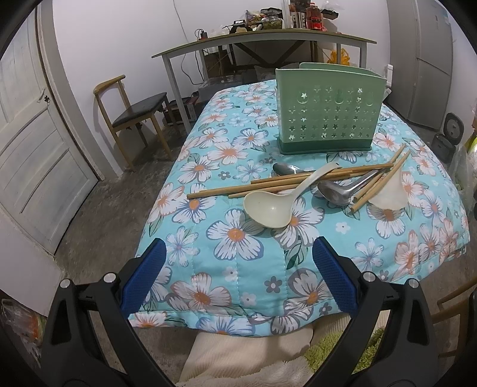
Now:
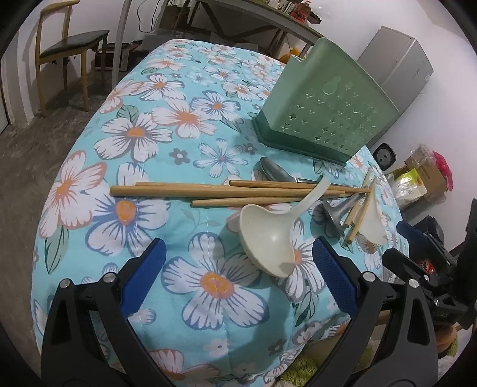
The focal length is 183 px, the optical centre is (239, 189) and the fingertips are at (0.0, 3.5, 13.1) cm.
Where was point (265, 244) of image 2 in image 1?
[264, 210]
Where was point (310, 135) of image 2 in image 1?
[315, 136]
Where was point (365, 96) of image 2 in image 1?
[339, 86]
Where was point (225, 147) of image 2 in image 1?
[252, 164]
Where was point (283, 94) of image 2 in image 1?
[279, 116]
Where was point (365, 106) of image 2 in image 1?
[346, 93]
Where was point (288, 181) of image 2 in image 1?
[291, 174]
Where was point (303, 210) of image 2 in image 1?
[301, 190]
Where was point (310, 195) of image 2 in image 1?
[307, 179]
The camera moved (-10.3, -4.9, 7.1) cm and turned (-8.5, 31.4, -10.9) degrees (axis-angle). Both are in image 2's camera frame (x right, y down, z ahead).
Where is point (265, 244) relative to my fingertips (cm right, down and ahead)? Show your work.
Match in image 1: (264, 210)
Lens distortion: small
Corrected for the turn = (264, 210) rotated by (8.5, -31.4, 10.9) degrees = (157, 177)
Shift in x = 157 - 265 = -108 px
Pixels from centre = 157 - 239 = -82 px
Depth = (focal length · move right - pixels from centre · move ahead) / shift = (183 · (-10.3) - (-82) · 7.1) / (-108) = (-1884.9 - (-582.2)) / (-108) = -1302.7 / (-108) = 12.1 cm
Right of the camera ≈ 1.8 cm
Down from the camera ≈ 3.8 cm
Offset = (right, down, depth) - fingertips = (1.8, 3.8, 12.1) - (0.0, 3.5, 13.1) = (1.8, 0.3, -1.0) cm
Between the fingers? yes
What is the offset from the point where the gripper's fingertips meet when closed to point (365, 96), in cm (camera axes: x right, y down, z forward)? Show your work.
Match in image 1: (339, 86)
Lens distortion: large, but it has little effect on this depth
Corrected for the turn = (339, 86) rotated by (8.5, -31.4, 10.9) degrees = (252, 77)
Shift in x = 252 - 365 = -113 px
Pixels from centre = 252 - 239 = 13 px
Depth = (focal length · move right - pixels from centre · move ahead) / shift = (183 · (-10.3) - 13 · 7.1) / (-113) = (-1884.9 - 92.3) / (-113) = -1977.2 / (-113) = 17.5 cm
Right of the camera ≈ 16.5 cm
Down from the camera ≈ -12.3 cm
Offset = (right, down, depth) - fingertips = (16.5, -12.3, 17.5) - (0.0, 3.5, 13.1) = (16.5, -15.8, 4.4) cm
Between the fingers? no
